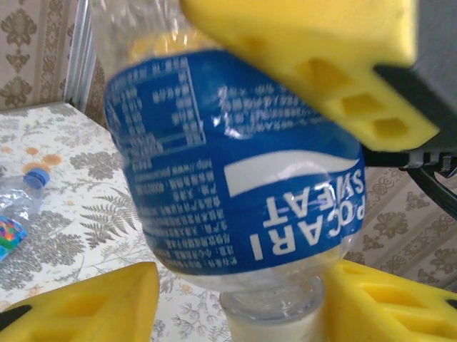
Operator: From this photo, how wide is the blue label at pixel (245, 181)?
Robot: 2.0 inches
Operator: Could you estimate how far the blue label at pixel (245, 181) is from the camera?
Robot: 2.1 inches
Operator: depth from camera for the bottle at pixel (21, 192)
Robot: 15.0 inches
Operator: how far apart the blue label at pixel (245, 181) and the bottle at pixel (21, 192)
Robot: 17.4 inches
